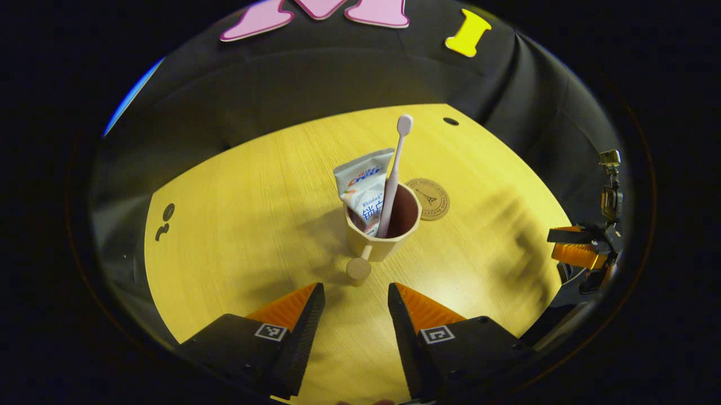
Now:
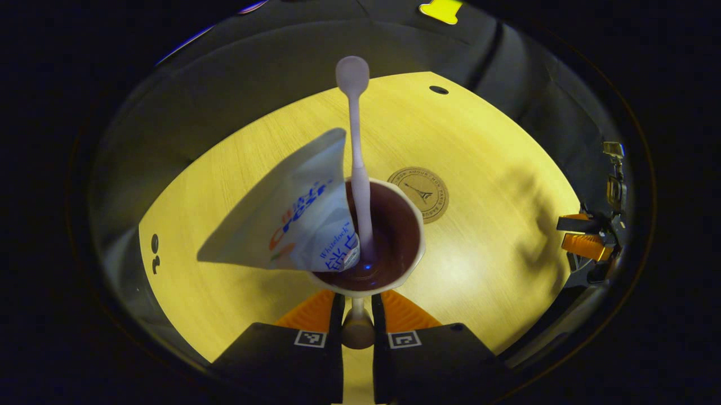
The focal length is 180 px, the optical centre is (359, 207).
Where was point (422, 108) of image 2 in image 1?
[434, 135]
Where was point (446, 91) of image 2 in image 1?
[457, 123]
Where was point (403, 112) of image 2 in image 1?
[419, 136]
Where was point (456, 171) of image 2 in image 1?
[457, 185]
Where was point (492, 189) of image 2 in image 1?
[486, 202]
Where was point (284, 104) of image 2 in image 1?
[322, 116]
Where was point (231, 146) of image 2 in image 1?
[270, 141]
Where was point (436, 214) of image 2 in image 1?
[439, 214]
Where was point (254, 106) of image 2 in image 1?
[298, 112]
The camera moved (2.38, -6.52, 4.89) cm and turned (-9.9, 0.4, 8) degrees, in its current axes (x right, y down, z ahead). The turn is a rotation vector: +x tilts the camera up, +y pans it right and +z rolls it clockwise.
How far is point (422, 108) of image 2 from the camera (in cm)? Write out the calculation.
Same point in image 1: (434, 135)
Lens distortion: too large to triangulate
Depth by eye ≈ 32.5 cm
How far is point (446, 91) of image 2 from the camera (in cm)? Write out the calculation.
Same point in image 1: (457, 123)
Lens distortion: too large to triangulate
Depth by eye ≈ 36.6 cm
